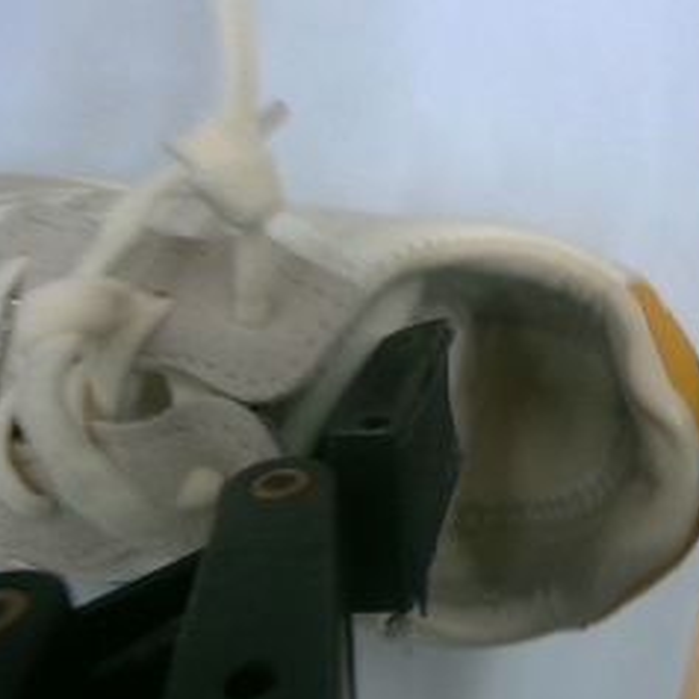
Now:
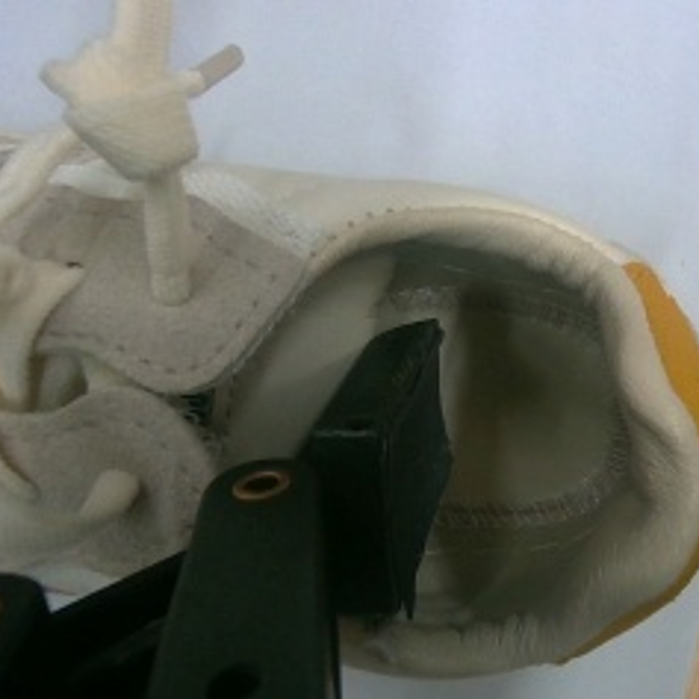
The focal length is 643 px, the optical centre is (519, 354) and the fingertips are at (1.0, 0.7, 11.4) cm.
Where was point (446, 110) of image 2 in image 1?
[457, 142]
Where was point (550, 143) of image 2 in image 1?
[549, 169]
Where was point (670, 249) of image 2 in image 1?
[660, 263]
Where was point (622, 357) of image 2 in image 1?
[629, 362]
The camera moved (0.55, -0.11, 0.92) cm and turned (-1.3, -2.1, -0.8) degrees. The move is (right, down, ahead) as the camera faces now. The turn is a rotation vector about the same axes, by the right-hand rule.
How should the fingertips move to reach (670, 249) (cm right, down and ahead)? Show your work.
In image 1: (660, 263)
Lens distortion: small, but the point shifts too little to triangulate reliably
Estimated depth ~ 13.8 cm
Right of the camera = (x - centre x) * depth / focal length = (670 - 519) * 13.8 / 643 = 3.2 cm
Down from the camera = (y - centre y) * depth / focal length = (249 - 354) * 13.8 / 643 = -2.3 cm
Offset = (right, down, depth) - fingertips = (3.2, -2.3, 13.8) - (1.0, 0.7, 11.4) = (2.2, -3.0, 2.4) cm
If I closed now, would that point be between the fingertips? no
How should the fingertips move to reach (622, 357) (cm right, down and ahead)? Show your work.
In image 1: (629, 362)
Lens distortion: small
With the camera's turn undone = (629, 362) rotated by (1.3, 2.1, 0.8) degrees = (653, 349)
Shift in x = 653 - 622 = 31 px
Pixels from centre = 653 - 519 = 134 px
Depth = (focal length * move right - pixels from centre * move ahead) / shift = (643 * 0.55 - 134 * 0.92) / 31 = (353.65 - 123.28) / 31 = 230.37 / 31 = 7.4 cm
Right of the camera = (x - centre x) * depth / focal length = (622 - 519) * 7.4 / 643 = 1.2 cm
Down from the camera = (y - centre y) * depth / focal length = (357 - 354) * 7.4 / 643 = 0.0 cm
Offset = (right, down, depth) - fingertips = (1.2, 0.0, 7.4) - (1.0, 0.7, 11.4) = (0.2, -0.7, -4.0) cm
If I closed now, would that point be between the fingertips? no
